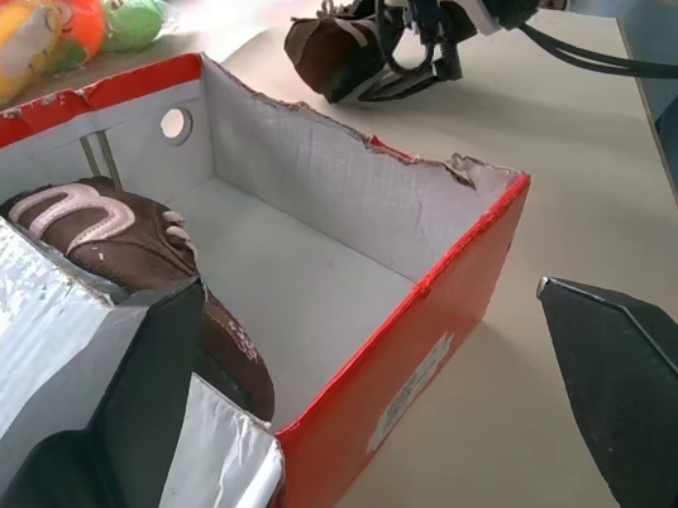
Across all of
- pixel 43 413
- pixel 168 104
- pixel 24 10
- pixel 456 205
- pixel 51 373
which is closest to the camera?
pixel 43 413

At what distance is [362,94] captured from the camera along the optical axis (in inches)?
14.70

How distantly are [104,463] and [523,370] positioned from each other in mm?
175

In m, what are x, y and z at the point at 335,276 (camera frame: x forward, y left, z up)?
(0.231, 0.001, -0.010)

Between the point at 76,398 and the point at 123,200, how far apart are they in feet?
0.399

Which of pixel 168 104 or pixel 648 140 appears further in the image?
pixel 648 140

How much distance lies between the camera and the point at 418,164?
0.191m

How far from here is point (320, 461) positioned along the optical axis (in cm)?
11.7

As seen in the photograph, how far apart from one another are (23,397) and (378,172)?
14.7 cm

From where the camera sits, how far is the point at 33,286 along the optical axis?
116 mm

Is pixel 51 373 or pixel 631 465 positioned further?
pixel 51 373

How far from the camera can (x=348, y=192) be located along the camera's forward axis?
0.739ft

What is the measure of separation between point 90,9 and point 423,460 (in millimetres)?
395

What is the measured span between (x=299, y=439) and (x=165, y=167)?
198mm

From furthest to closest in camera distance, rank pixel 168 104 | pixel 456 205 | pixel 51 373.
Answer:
pixel 168 104 > pixel 456 205 > pixel 51 373

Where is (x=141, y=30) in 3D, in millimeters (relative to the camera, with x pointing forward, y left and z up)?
(418, 164, 186)

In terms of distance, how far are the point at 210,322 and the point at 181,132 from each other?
0.158m

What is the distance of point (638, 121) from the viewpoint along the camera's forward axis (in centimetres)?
37.6

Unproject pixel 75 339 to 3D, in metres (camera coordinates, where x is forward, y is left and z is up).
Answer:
(0.106, 0.057, -0.018)

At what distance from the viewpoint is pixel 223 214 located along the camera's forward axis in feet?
0.880

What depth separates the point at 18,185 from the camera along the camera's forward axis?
0.198 meters

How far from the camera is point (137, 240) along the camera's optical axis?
0.489 ft

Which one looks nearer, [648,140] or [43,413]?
[43,413]
